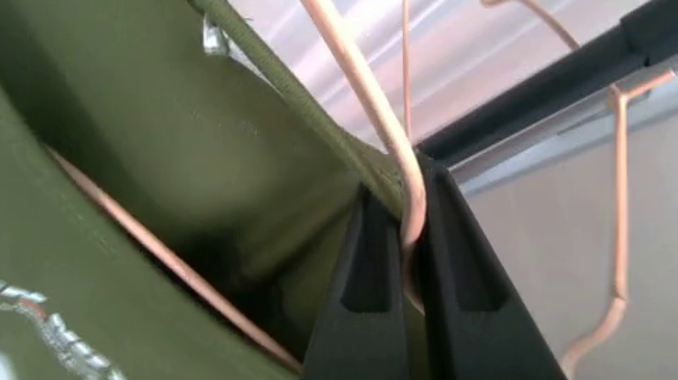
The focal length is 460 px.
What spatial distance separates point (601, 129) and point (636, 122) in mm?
97

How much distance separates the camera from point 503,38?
3.541 ft

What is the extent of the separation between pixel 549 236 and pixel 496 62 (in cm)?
49.1

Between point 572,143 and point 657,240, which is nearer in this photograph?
point 657,240

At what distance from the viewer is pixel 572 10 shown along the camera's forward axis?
3.305 ft

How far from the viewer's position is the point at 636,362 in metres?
1.013

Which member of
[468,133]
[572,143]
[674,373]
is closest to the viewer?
[468,133]

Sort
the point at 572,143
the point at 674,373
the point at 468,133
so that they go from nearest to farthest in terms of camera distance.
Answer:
the point at 468,133
the point at 674,373
the point at 572,143

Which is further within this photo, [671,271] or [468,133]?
[671,271]

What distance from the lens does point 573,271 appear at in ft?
3.777

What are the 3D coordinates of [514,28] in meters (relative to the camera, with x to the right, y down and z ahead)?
(0.416, -0.385, 1.051)

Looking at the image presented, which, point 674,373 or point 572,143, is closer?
point 674,373

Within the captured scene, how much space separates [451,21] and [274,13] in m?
0.400

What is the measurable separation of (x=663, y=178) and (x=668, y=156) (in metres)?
0.057

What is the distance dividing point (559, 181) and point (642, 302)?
36.5 centimetres

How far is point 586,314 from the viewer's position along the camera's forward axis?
1106 mm

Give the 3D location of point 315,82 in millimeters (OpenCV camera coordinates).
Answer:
(-60, -273, 1144)

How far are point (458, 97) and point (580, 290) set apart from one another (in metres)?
0.605

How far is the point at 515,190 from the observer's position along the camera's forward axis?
1.314 metres

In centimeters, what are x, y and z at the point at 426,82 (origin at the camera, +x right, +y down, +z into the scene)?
(23.3, -29.2, 121.0)

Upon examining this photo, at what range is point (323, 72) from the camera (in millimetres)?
1118

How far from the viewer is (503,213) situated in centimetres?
132.0

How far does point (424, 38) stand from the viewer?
3.489 ft
